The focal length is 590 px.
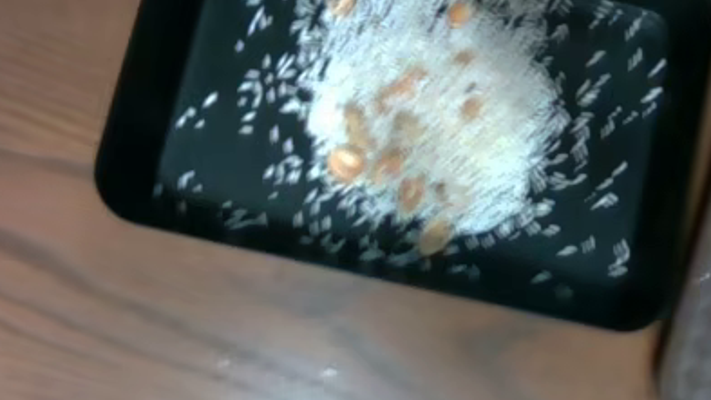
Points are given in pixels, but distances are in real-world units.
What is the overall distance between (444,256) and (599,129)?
109 mm

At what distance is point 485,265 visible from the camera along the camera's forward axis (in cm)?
29.9

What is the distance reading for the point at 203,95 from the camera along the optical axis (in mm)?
322

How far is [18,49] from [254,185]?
0.139 m

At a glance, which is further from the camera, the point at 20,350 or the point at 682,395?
the point at 20,350

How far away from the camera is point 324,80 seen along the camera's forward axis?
0.317 m

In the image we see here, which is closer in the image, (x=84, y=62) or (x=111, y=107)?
(x=111, y=107)

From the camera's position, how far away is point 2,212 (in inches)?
12.68

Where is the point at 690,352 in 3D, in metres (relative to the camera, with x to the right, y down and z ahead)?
(0.178, 0.080, 0.285)

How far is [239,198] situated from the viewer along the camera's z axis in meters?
0.313

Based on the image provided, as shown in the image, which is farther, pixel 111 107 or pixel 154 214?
pixel 154 214

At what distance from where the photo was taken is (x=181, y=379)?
1.004 feet

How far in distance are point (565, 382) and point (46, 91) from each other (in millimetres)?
308

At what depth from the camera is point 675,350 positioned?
28.6cm

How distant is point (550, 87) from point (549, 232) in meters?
0.078

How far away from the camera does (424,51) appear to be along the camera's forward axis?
1.035 feet

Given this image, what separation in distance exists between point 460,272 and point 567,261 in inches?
2.26

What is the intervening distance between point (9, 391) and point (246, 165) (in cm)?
16.1

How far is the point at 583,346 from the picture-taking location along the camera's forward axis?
294mm

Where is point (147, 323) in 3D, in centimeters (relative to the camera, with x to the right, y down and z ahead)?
(-10.3, 6.3, 31.1)

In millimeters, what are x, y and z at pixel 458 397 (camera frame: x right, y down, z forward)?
(54, 102, 295)
